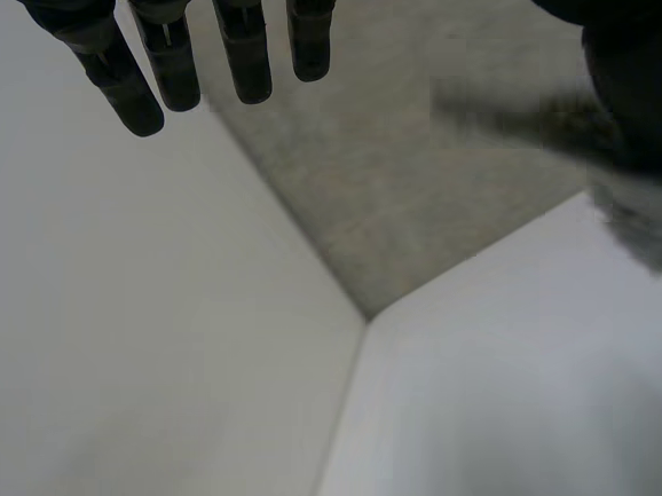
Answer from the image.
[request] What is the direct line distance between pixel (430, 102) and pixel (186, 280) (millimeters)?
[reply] distance from pixel (430, 102) to pixel (186, 280) is roughly 423 mm
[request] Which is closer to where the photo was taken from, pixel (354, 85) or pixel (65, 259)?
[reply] Of pixel (354, 85) and pixel (65, 259), the lower depth value goes to pixel (65, 259).
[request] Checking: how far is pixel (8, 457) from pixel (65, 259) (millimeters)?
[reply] The segment joining pixel (8, 457) and pixel (65, 259) has a length of 149 mm.
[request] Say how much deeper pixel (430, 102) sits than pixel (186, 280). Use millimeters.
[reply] Behind pixel (186, 280), at a greater camera distance, sits pixel (430, 102), by 203 mm.
